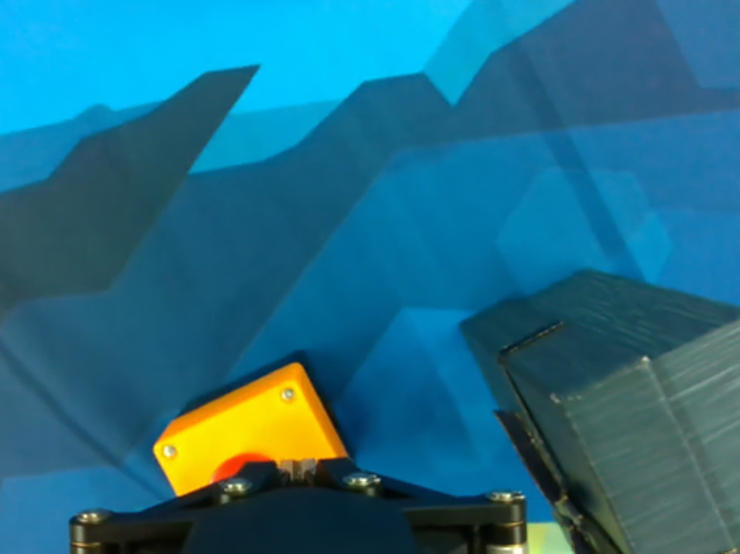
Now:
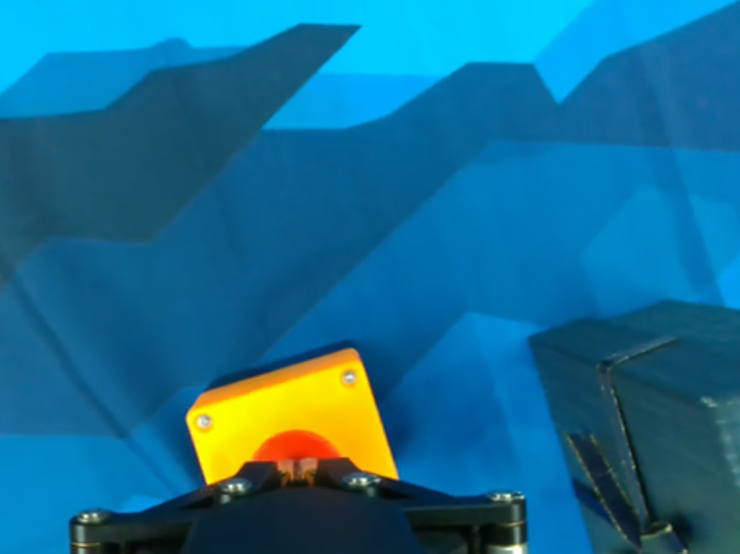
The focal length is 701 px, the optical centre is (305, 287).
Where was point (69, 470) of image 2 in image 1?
[76, 498]
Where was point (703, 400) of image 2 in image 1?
[551, 396]
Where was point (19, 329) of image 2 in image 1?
[10, 384]
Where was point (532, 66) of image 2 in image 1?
[423, 74]
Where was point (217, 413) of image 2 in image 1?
[179, 442]
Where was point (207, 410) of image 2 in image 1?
[172, 439]
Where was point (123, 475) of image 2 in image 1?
[123, 496]
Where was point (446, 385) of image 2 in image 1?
[393, 377]
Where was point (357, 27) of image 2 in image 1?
[257, 66]
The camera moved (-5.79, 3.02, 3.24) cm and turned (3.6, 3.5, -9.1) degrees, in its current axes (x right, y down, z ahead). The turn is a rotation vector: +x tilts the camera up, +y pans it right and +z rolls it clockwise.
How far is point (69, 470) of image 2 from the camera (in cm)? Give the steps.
In image 1: (76, 498)
Lens distortion: small
Without the rotation = (76, 498) rotated by (-3.6, -3.5, 9.1) degrees = (-13, 508)
Disparity in x = -13 − 69 = -82 px
Pixels from centre = -13 − 305 = -318 px
Depth = (focal length × move right − pixels from centre × move ahead) / disparity = (701 × (-5.79) − (-318) × 3.24) / (-82) = (-4058.79 − (-1030.32)) / (-82) = -3028.47 / (-82) = 36.9 cm
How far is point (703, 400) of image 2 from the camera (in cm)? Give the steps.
In image 1: (551, 396)
Lens distortion: small
Without the rotation = (551, 396) rotated by (-3.6, -3.5, 9.1) degrees = (483, 473)
Disparity in x = 483 − 703 = -220 px
Pixels from centre = 483 − 305 = 178 px
Depth = (focal length × move right − pixels from centre × move ahead) / disparity = (701 × (-5.79) − 178 × 3.24) / (-220) = (-4058.79 − 576.72) / (-220) = -4635.51 / (-220) = 21.1 cm
